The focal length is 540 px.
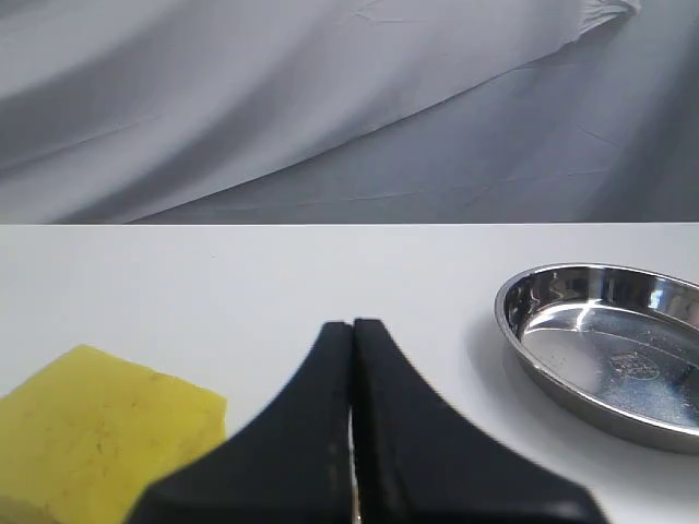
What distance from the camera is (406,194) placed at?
115.0 centimetres

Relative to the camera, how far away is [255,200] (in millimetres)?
1127

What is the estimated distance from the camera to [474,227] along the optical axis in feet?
2.215

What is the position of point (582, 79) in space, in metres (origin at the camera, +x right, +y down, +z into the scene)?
(0.470, -0.317, 1.084)

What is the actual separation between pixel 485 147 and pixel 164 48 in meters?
0.653

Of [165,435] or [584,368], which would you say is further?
[584,368]

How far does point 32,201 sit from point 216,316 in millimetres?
786

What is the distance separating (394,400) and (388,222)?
1.096m

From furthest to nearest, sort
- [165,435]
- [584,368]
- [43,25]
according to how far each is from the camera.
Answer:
[43,25] → [584,368] → [165,435]

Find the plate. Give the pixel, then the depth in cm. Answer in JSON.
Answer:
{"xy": [612, 359], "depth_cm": 43.5}

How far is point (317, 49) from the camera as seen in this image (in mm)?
1008

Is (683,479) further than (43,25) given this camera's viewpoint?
No

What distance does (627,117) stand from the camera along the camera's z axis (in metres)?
1.120

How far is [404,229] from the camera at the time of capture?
66.5 centimetres

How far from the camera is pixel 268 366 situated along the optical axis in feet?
1.397

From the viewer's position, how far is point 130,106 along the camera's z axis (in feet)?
3.329

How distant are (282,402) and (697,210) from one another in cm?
137.8

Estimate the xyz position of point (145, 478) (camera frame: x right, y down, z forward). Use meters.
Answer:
(-0.097, 0.116, 0.260)

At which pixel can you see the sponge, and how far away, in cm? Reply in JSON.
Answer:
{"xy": [104, 437], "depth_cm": 28.2}
